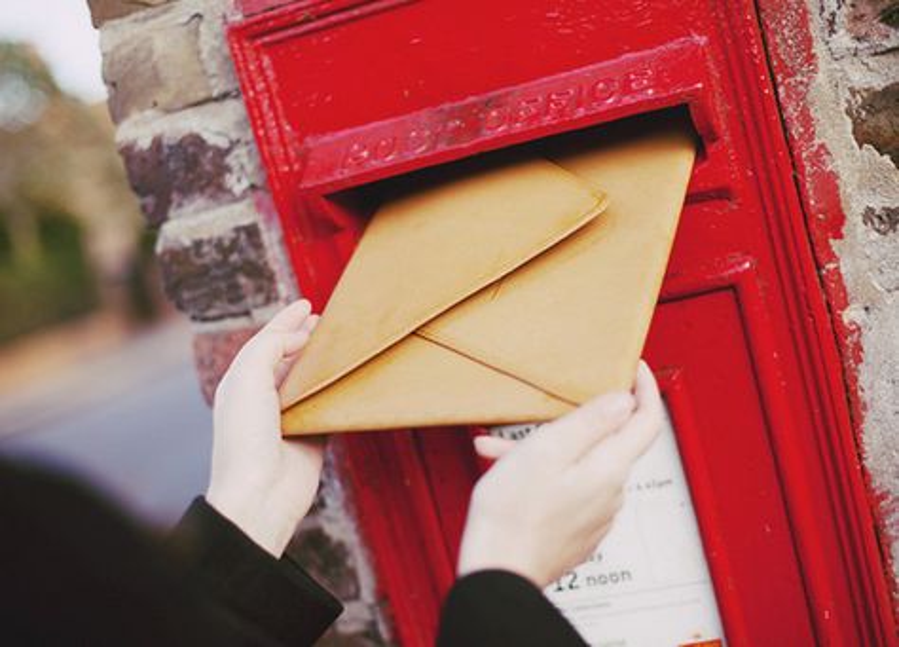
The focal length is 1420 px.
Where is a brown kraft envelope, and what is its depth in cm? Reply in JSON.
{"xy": [497, 293], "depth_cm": 76.5}
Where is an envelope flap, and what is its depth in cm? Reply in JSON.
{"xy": [437, 258], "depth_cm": 78.6}
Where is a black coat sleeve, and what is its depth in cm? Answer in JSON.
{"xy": [253, 579], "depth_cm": 77.7}
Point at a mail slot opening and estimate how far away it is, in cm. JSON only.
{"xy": [554, 145], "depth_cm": 84.9}
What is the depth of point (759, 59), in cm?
80.2
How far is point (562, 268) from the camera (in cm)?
75.8
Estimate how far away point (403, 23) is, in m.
0.839
